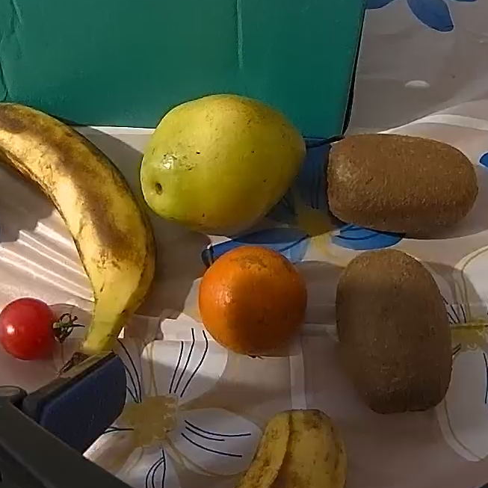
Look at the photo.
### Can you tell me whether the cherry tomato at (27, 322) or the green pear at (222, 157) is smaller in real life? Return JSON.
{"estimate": "cherry tomato"}

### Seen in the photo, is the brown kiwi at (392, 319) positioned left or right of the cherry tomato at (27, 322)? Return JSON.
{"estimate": "right"}

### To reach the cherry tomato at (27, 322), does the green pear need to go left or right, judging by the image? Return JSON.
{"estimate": "left"}

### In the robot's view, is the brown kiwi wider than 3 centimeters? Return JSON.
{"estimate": true}

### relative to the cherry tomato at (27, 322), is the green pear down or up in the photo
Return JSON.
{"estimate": "up"}

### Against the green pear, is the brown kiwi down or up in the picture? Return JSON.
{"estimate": "down"}

